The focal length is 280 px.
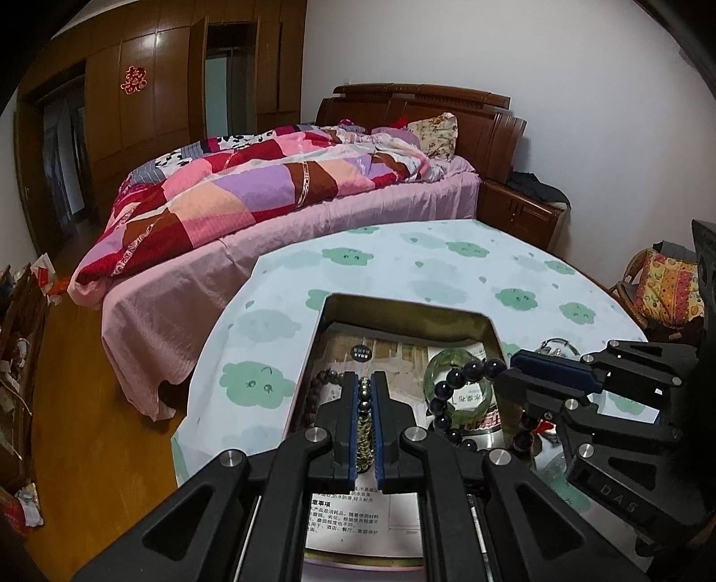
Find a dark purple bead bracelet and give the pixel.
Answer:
[475,370]

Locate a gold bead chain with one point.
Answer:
(365, 430)

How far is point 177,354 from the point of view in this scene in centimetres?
66.7

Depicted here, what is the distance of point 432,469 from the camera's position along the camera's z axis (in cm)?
6.2

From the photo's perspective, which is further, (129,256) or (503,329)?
(129,256)

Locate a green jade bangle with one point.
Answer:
(441, 361)

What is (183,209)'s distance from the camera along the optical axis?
2.084 ft

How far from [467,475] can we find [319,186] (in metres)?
0.967

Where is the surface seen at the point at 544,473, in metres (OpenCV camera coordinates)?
(0.143, 0.129, 0.150)

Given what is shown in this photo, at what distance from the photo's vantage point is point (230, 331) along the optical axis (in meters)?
0.248

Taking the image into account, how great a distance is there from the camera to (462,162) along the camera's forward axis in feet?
4.885

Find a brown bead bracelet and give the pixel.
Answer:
(313,396)

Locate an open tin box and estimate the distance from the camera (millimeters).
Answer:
[405,305], 234 millimeters

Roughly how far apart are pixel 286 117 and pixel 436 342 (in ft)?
11.751

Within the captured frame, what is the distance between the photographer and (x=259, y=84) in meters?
2.180

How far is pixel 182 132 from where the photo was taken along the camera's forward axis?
2.010m

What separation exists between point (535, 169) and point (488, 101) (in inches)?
21.70

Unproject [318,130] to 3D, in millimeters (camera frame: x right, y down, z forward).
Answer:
(-239, -1011, 1317)

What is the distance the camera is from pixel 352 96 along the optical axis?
6.703 ft

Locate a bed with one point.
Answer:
(278,188)

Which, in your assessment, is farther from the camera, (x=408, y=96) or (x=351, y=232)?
(x=408, y=96)

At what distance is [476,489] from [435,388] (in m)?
0.105

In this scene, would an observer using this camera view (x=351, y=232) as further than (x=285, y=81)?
No
